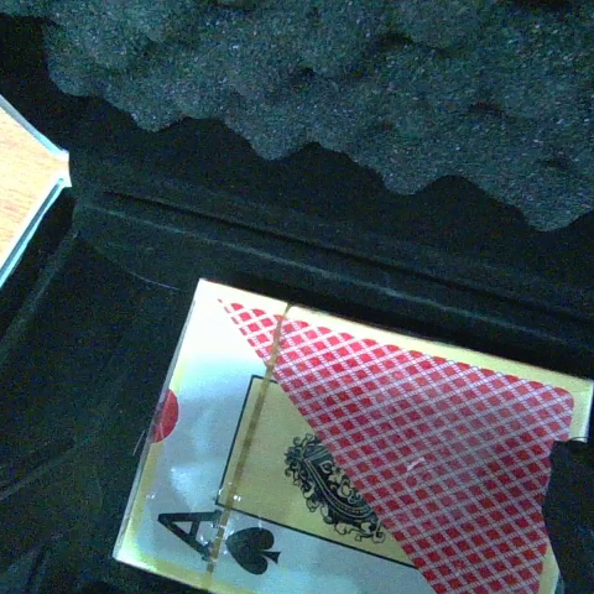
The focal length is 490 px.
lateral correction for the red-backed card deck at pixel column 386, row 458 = right
